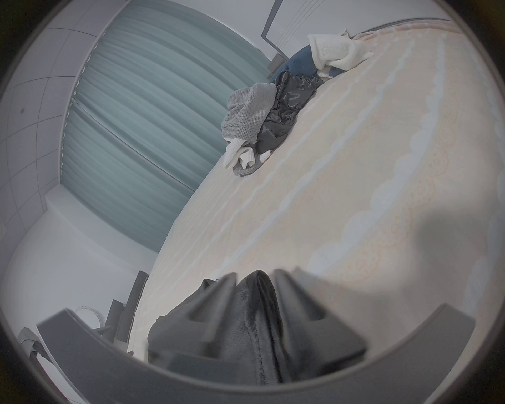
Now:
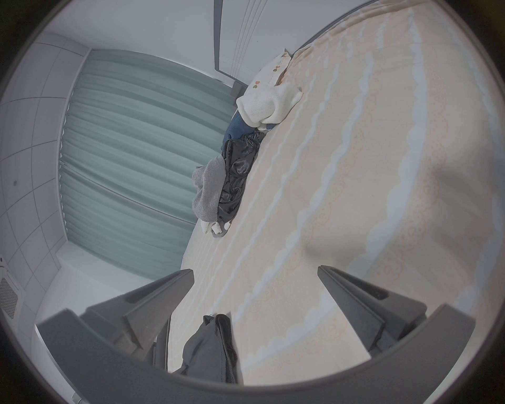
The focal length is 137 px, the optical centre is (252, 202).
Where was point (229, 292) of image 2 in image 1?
[276, 232]
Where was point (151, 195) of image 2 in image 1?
[157, 150]
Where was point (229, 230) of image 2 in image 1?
[268, 161]
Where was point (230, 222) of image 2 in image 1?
[270, 152]
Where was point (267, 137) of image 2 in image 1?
[328, 82]
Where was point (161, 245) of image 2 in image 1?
[155, 207]
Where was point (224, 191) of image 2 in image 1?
[273, 112]
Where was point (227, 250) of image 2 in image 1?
[266, 180]
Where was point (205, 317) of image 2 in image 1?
[206, 281]
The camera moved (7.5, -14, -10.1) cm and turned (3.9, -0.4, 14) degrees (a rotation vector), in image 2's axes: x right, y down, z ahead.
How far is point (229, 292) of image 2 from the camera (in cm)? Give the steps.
Match in image 1: (276, 232)
Lens distortion: too large to triangulate
Estimated depth ≈ 22.9 cm
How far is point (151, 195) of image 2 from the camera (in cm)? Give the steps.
Match in image 1: (157, 150)
Lens distortion: too large to triangulate
Estimated depth ≈ 147.1 cm
